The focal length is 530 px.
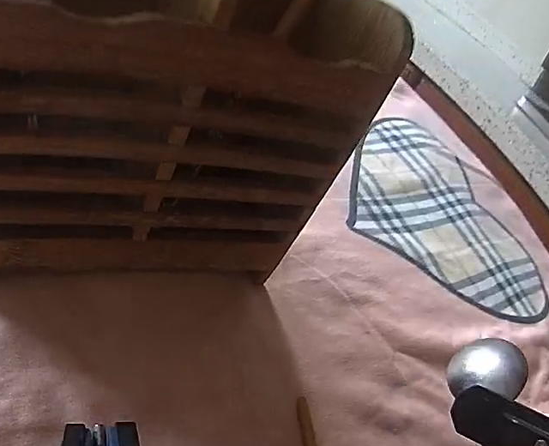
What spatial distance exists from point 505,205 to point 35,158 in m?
0.419

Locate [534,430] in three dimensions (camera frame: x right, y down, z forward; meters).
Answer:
(0.096, 0.063, 0.158)

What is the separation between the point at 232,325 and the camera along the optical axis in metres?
0.219

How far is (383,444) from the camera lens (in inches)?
8.34

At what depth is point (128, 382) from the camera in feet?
0.580

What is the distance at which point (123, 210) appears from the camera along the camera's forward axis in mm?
181

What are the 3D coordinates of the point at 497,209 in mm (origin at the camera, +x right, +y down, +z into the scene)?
(197, -18, 435)

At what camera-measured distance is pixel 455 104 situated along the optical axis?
1.831 feet

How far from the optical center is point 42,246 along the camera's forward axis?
0.583 feet

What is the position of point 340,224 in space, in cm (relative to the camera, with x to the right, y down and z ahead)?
(3.9, 0.0, 31.2)

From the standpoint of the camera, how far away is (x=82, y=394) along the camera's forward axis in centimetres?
16.5

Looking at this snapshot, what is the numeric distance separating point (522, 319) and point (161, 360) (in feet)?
0.861

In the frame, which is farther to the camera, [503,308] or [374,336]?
[503,308]

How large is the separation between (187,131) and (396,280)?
17.5 cm

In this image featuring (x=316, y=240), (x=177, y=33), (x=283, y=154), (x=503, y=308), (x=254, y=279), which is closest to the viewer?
(x=177, y=33)

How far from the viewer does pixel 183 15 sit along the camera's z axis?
0.517 feet

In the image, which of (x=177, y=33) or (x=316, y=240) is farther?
(x=316, y=240)

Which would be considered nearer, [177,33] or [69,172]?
[177,33]

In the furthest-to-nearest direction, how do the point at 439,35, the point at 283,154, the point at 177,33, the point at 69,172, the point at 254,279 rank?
1. the point at 439,35
2. the point at 254,279
3. the point at 283,154
4. the point at 69,172
5. the point at 177,33

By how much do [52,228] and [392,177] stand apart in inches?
10.52

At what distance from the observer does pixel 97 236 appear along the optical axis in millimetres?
186

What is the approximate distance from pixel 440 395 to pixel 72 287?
0.186 metres
